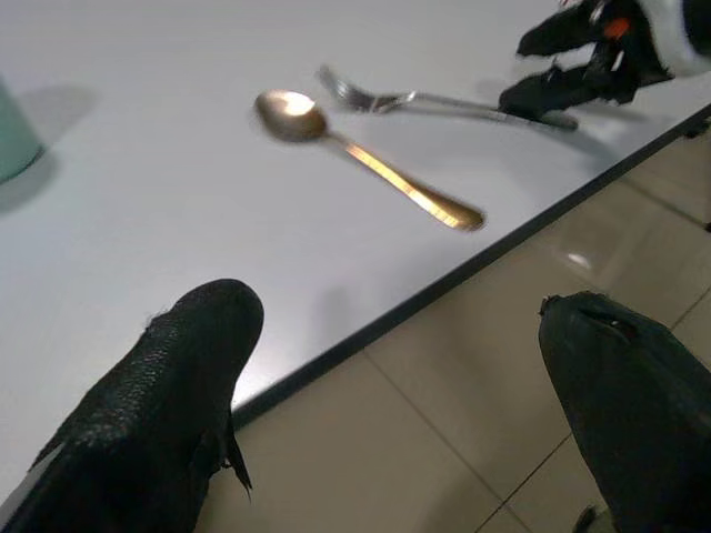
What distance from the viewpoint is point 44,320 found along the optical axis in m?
0.20

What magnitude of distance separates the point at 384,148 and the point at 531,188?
3.47 inches

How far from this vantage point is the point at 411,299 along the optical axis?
0.680 feet

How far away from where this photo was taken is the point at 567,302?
9.0 centimetres

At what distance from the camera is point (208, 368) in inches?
2.91

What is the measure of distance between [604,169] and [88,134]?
324mm

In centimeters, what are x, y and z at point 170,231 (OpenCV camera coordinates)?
(-9.8, -1.9, 23.1)

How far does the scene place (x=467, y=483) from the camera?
0.80 m

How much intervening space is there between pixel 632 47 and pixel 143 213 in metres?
0.28

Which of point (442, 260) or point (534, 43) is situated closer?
point (442, 260)

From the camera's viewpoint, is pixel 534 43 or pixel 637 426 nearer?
pixel 637 426

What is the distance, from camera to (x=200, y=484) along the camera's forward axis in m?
0.07

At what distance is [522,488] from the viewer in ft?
2.61

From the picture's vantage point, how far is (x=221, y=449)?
78 mm

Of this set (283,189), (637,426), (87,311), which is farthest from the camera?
(283,189)

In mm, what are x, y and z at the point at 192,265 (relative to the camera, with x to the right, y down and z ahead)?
(-80, -1, 216)

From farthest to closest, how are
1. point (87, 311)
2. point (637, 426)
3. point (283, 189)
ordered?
point (283, 189) > point (87, 311) > point (637, 426)

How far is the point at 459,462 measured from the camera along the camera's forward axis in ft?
2.67

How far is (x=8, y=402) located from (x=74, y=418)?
0.505ft

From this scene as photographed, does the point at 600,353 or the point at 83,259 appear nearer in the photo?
the point at 600,353

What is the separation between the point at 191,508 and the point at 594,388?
70mm

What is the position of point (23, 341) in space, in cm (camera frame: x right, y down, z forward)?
(-14.4, 3.1, 19.1)

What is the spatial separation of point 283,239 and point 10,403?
12.9 centimetres
